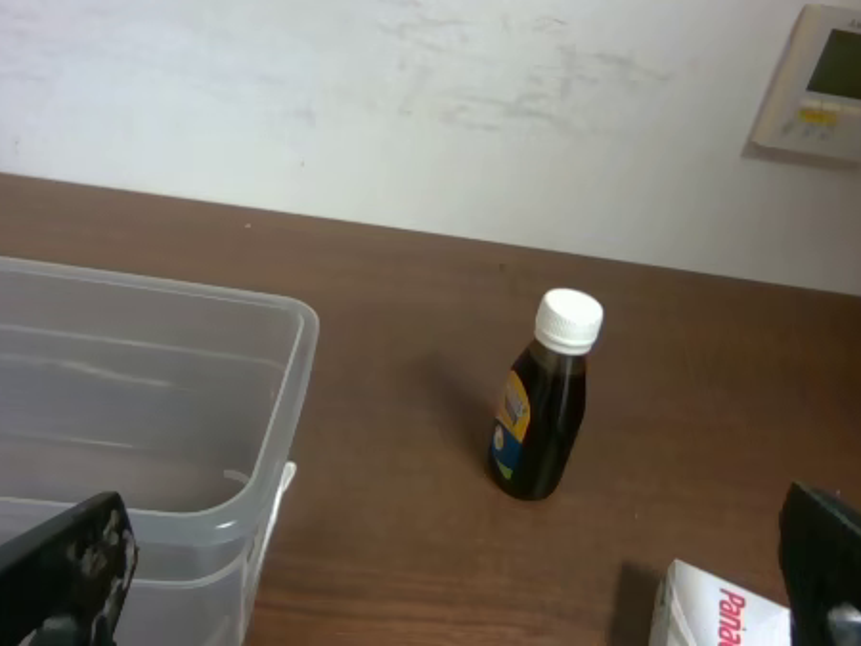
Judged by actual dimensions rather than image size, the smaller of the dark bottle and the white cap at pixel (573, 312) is the white cap.
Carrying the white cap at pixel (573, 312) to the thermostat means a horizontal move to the right in the frame.
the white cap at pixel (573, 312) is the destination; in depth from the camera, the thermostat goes closer
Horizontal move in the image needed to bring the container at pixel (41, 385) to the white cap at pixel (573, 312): right.
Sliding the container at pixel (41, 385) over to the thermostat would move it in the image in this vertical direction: up.
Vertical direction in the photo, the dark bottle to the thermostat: up.
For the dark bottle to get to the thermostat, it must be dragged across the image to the right.
